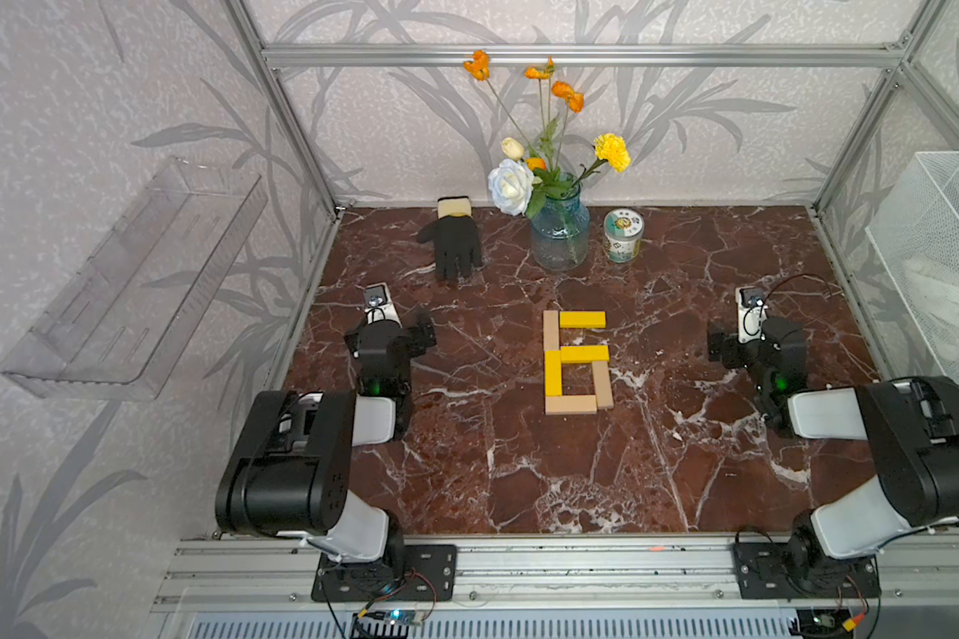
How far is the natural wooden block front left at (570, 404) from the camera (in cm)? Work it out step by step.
Real size ≈ 9.2 cm
Edge pixels: (544, 404), (596, 404)
Size in pixels = 596 - 544 = 52 px
Focal length ≈ 520 px
Distance from the camera = focal length × real size / size in pixels = 520 × 9.2 / 52 = 92.0 cm
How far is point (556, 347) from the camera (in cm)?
98.1
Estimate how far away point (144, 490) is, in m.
0.721
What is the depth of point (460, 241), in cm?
115.9
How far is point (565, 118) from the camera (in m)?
1.055
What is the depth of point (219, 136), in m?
0.877
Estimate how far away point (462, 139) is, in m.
1.136
